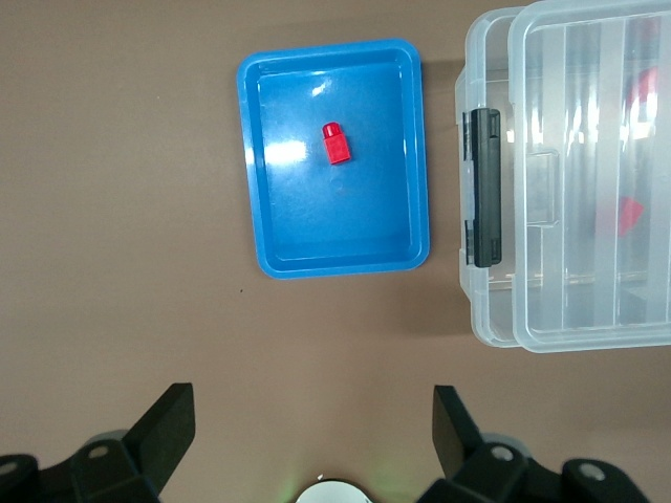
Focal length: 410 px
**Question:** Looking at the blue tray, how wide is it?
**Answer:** 264 mm

